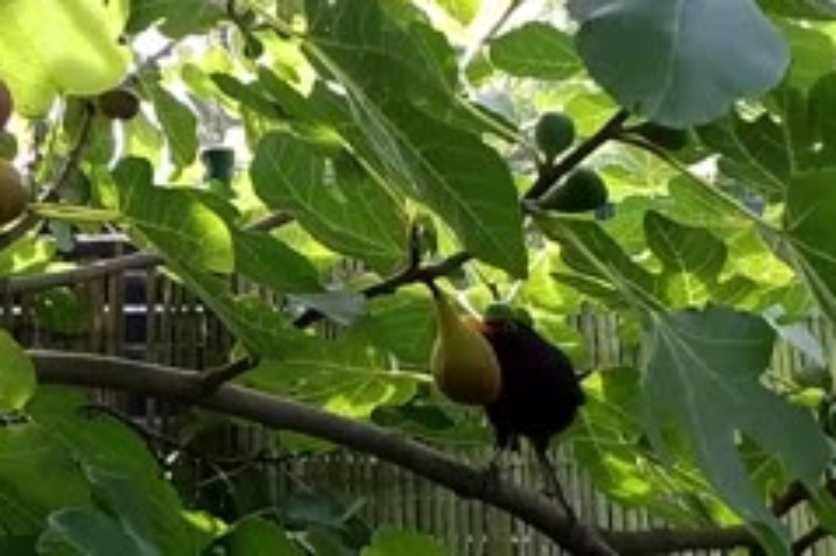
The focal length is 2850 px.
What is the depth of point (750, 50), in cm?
126.2
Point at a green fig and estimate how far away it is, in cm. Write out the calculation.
Location: (463, 358)
Edges: (435, 288), (480, 403)
Size in pixels = √((480 − 435)² + (403 − 288)²) = 123 px
True size ≈ 7.1 cm
Distance = focal length × true size ÷ size in pixels = 2850 × 7.1 ÷ 123 = 164.5 cm
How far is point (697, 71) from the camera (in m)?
1.256
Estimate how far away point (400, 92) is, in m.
1.453
